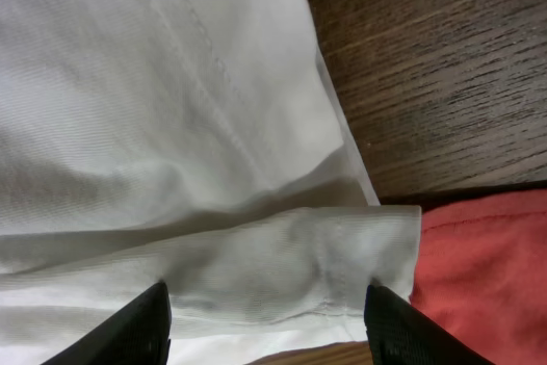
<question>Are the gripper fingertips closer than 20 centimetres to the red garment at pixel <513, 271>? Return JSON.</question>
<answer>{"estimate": true}</answer>
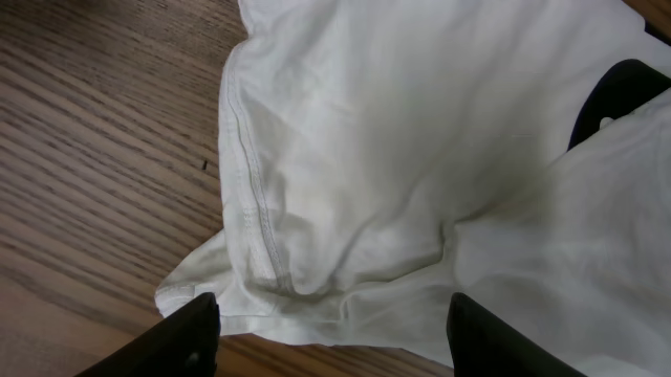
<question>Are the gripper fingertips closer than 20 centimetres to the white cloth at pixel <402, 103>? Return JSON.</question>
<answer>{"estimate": true}</answer>
